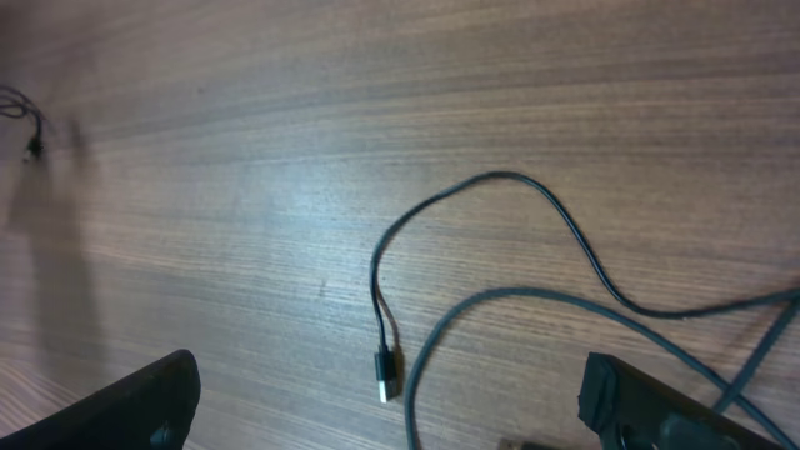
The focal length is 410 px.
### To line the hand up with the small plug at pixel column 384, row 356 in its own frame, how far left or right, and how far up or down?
Left: 0.8cm, then down: 10.7cm.

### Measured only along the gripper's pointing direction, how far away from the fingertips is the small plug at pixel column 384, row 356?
12.2cm.

